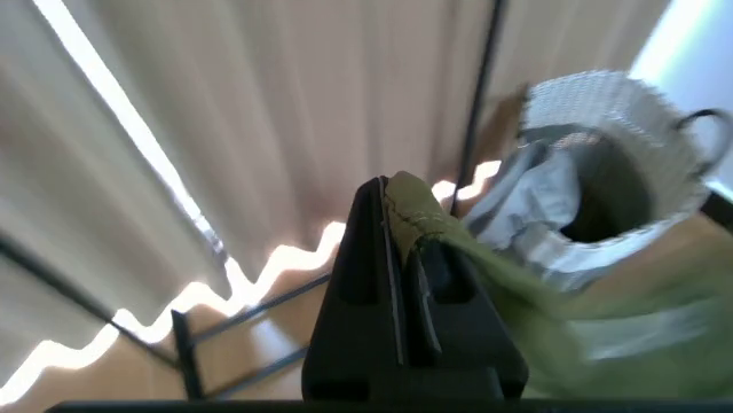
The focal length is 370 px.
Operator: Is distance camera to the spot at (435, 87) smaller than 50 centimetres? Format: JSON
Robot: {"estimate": false}
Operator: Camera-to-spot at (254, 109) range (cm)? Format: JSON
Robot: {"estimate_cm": 69.9}
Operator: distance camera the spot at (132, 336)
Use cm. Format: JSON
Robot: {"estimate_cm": 71.9}
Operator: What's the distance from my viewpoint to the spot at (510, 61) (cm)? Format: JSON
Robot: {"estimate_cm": 90.0}
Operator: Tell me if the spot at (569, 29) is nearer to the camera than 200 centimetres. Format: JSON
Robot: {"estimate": true}
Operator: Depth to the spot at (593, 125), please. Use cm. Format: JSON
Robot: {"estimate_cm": 98.6}
